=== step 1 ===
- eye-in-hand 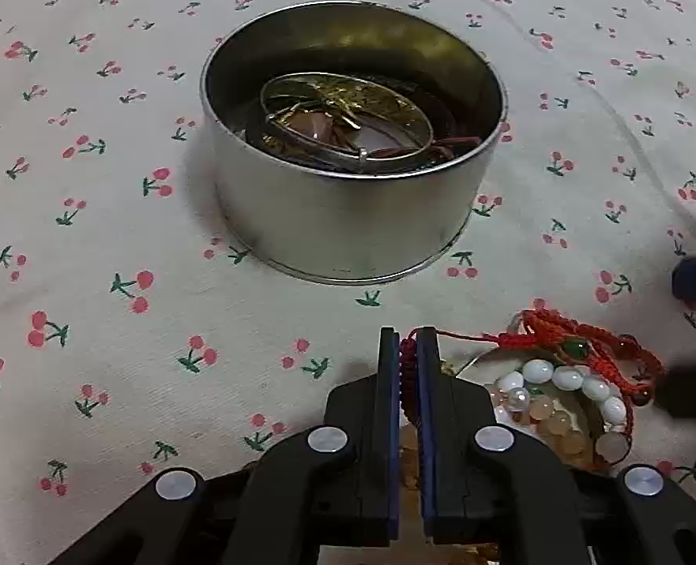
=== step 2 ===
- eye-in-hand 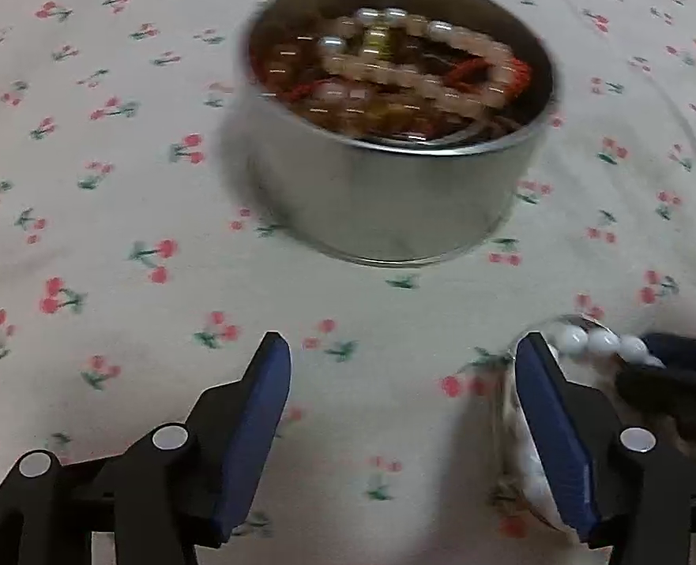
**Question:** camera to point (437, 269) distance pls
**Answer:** The camera is 5.8 inches from point (437, 269).

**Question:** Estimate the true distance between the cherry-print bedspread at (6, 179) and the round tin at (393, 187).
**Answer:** roughly 6.0 inches

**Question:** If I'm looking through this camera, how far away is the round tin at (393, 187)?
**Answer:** I'd estimate 4.7 inches.

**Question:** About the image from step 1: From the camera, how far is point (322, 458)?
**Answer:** Point (322, 458) sits about 3.1 inches away.

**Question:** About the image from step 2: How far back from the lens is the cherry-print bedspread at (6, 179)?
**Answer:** 6.1 inches, roughly.

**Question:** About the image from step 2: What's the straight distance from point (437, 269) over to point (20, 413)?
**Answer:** Looks like 5.7 inches.

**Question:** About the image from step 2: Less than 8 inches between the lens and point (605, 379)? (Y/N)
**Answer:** Y

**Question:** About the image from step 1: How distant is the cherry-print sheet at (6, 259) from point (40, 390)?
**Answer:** 2.0 inches

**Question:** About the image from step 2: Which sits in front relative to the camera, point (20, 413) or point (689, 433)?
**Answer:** Point (689, 433), by the look of it.

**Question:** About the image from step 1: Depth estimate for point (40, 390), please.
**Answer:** Approximately 5.4 inches.

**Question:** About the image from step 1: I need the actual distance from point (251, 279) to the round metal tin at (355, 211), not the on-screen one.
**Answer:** That's roughly 1.8 inches.

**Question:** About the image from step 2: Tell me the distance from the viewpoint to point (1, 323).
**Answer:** Maybe 5.4 inches.

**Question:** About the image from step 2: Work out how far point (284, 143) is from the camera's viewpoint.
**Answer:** Around 4.7 inches.

